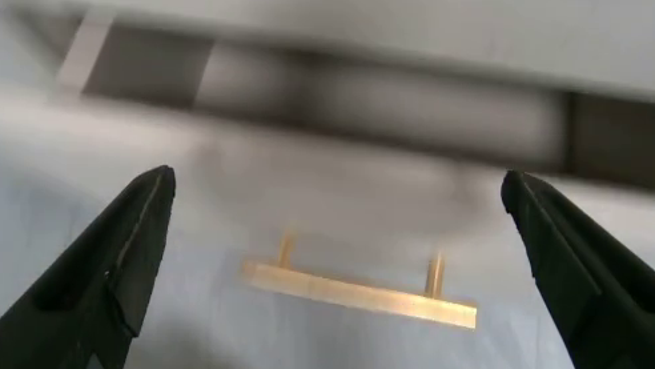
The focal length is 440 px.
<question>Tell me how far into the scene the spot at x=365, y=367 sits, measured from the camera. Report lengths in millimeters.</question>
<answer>Estimated at 697mm.</answer>
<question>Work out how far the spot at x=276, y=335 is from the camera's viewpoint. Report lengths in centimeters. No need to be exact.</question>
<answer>Somewhere near 71cm.</answer>
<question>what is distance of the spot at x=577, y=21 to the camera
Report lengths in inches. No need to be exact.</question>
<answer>Close to 7in.</answer>
